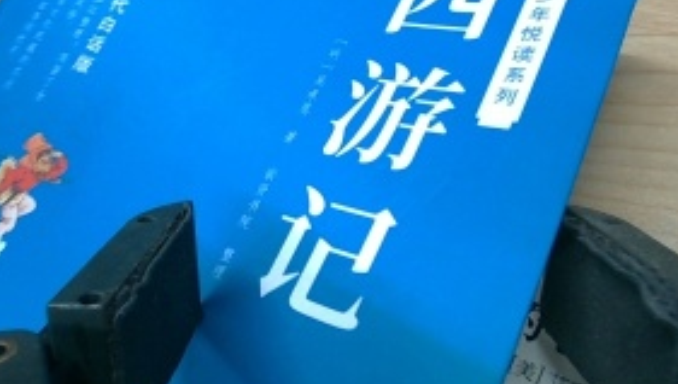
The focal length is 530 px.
1. The spot at pixel (437, 78) and the blue book at (300, 95): which is further from the camera?
The blue book at (300, 95)
2. The spot at pixel (326, 204) is it farther from camera than the spot at pixel (278, 10)? True or false?
False
3. Length of the straight line joining the spot at pixel (247, 339) and the blue book at (300, 95)?
Approximately 5.7 centimetres
4. I'd like the distance from the camera to the spot at pixel (435, 13).
Approximately 9.9 centimetres
5. What's the range from the camera to the spot at pixel (324, 30)?
Approximately 12.3 centimetres
6. In this picture, how far from the camera is the spot at pixel (577, 382)?
Approximately 10.1 centimetres
